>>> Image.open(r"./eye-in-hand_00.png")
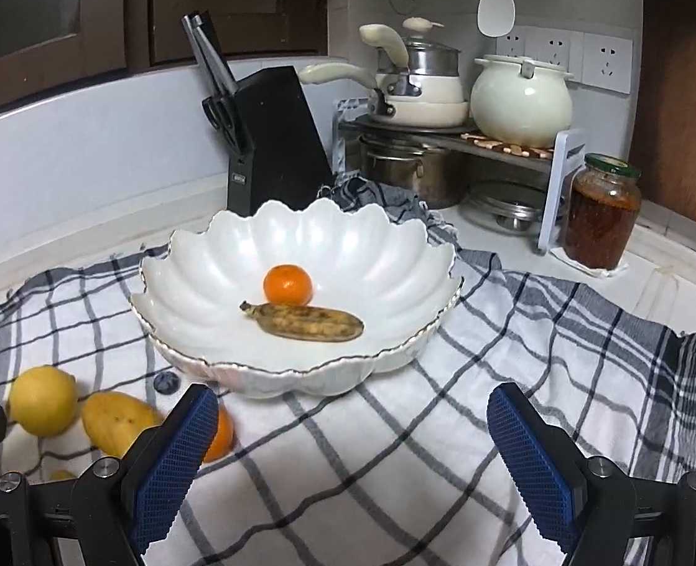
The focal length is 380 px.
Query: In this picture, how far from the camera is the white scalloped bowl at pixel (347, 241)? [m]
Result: The white scalloped bowl at pixel (347, 241) sits 0.435 metres from the camera.
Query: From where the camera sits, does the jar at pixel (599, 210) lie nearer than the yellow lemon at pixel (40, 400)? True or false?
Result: false
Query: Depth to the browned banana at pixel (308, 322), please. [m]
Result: Looking through the camera, the browned banana at pixel (308, 322) is about 0.313 metres away.
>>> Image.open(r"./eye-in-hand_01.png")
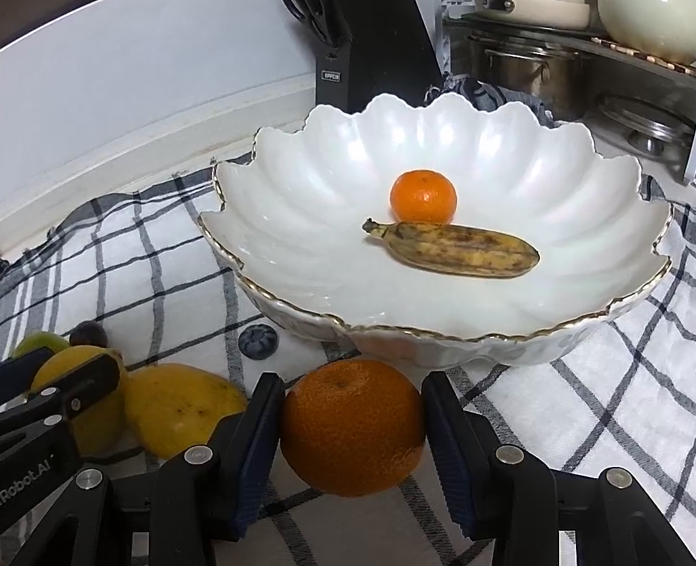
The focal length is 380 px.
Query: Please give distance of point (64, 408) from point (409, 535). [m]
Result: Point (64, 408) and point (409, 535) are 0.143 metres apart.
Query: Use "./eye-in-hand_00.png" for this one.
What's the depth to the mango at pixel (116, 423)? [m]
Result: The camera sees the mango at pixel (116, 423) at a depth of 0.211 metres.
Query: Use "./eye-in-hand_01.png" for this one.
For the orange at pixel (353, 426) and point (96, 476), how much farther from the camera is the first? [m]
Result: Taking point (96, 476) as the reference, the orange at pixel (353, 426) is farther away by 0.036 metres.
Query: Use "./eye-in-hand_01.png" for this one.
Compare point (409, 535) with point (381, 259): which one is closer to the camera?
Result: Between point (381, 259) and point (409, 535), the nearer to the camera turns out to be point (409, 535).
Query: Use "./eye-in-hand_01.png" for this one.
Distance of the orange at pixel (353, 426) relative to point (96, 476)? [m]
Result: Measured in 3D, the distance from point (96, 476) to the orange at pixel (353, 426) is 0.067 metres.
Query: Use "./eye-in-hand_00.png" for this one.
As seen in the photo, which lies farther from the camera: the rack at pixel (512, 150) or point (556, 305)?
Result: Checking the rack at pixel (512, 150) against point (556, 305), the farther from the camera turns out to be the rack at pixel (512, 150).
